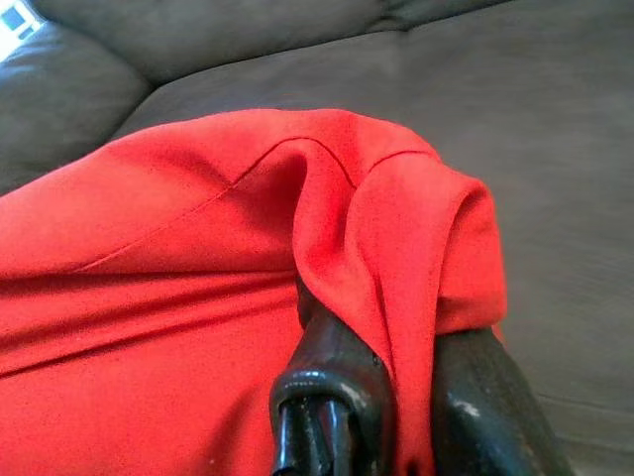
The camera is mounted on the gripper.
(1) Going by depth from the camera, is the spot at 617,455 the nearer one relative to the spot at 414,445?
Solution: nope
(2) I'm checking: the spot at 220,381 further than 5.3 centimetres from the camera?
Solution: yep
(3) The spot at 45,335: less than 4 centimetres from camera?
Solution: nope
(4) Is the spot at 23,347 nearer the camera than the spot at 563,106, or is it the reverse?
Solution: the spot at 23,347
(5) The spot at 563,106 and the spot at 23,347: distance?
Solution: approx. 41.0 centimetres
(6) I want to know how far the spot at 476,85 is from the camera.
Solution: approx. 41.4 centimetres
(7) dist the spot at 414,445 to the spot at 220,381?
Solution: approx. 5.7 centimetres
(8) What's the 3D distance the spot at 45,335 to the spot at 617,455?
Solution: approx. 36.4 centimetres
